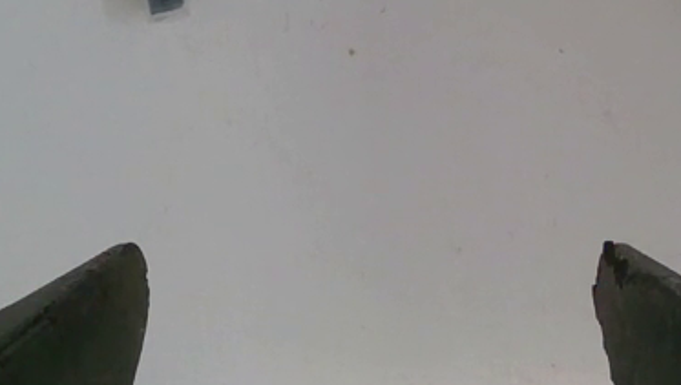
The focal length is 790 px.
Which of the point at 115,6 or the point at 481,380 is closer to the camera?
the point at 115,6

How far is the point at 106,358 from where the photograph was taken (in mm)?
129

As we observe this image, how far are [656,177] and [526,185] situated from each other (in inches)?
2.80

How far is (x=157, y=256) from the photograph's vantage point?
36.8 centimetres

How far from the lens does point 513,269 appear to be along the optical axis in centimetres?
39.1

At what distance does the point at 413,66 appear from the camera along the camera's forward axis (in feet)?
1.246

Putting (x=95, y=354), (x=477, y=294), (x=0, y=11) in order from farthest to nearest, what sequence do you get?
(x=477, y=294), (x=0, y=11), (x=95, y=354)

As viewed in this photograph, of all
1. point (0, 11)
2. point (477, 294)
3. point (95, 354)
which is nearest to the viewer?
point (95, 354)

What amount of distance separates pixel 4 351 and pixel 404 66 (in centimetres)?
30.3

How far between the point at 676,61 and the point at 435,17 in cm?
13.1

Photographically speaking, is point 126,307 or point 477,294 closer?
point 126,307

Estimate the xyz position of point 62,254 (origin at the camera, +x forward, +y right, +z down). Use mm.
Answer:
(362, -125, 28)

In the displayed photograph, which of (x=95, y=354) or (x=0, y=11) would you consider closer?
(x=95, y=354)

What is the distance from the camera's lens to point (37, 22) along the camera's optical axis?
0.356m

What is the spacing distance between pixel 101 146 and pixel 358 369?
160 millimetres

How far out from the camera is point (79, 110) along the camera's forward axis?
1.182 ft

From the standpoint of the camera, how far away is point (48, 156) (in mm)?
359

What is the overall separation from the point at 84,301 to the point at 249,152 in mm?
254

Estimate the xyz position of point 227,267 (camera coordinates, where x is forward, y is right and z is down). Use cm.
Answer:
(37.2, -5.3, 3.5)

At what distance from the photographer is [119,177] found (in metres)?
0.364

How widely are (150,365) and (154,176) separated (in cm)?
8.8

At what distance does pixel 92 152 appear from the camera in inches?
14.25

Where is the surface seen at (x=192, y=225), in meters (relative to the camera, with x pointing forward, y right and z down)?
(0.369, -0.068, 0.015)
